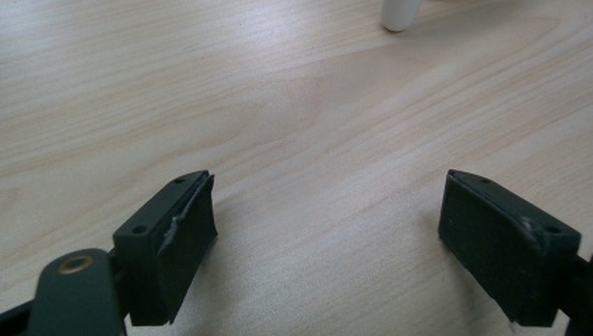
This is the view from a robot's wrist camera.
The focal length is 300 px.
<question>Does point (413, 16) lie beyond 8 centimetres of the camera?</question>
<answer>yes</answer>
<question>Judging from the image, how far is point (267, 240) from point (223, 125)?</question>
<answer>5.2 centimetres</answer>
<question>How far off is point (355, 90) from whoever took this picture?</question>
<answer>13.7 centimetres</answer>
